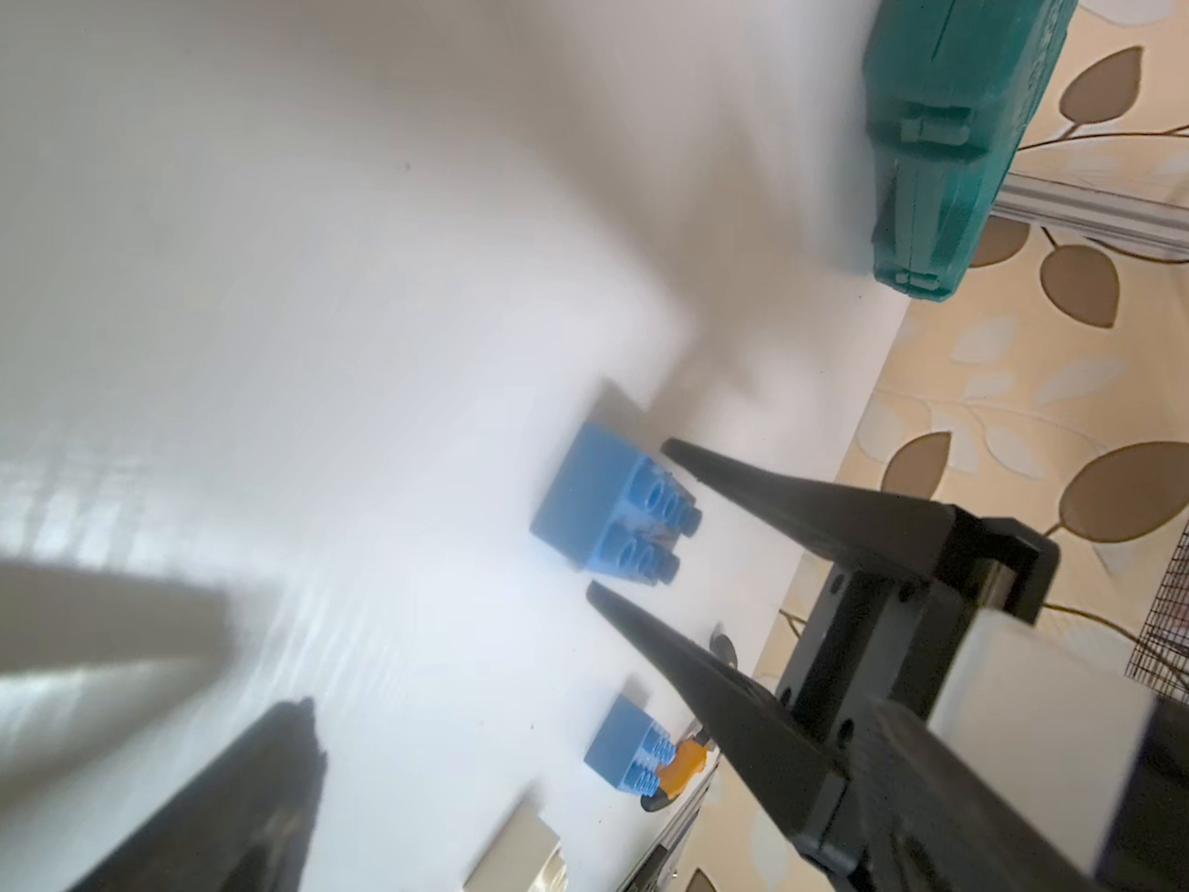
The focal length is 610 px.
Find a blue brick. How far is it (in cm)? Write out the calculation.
Position in the image: (620, 511)
Edges: (591, 570), (650, 458)
Size in pixels = sqrt((650 - 591)^2 + (570 - 458)^2) = 127 px
True size: about 3.1 cm
Distance from the camera = focal length * true size / size in pixels = 610 * 3.1 / 127 = 14.9 cm
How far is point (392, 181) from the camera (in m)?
0.088
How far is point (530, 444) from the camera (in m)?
0.146
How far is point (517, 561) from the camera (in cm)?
16.1
